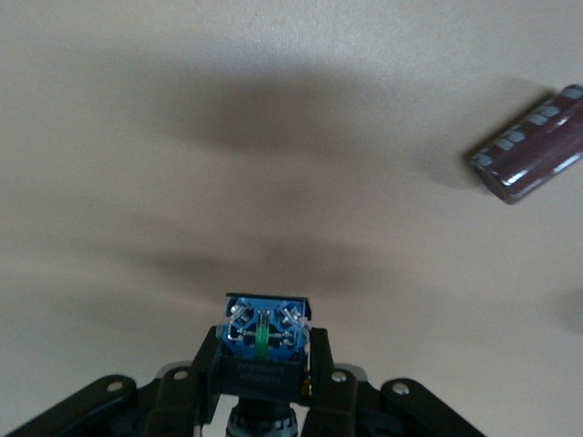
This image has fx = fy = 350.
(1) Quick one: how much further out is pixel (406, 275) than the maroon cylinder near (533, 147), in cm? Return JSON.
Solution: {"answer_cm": 5.5}
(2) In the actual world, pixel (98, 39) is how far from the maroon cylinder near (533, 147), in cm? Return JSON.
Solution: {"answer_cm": 20.3}
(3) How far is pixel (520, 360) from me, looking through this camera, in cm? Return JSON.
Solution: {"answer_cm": 23.4}
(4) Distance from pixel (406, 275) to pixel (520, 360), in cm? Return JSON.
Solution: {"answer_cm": 10.8}
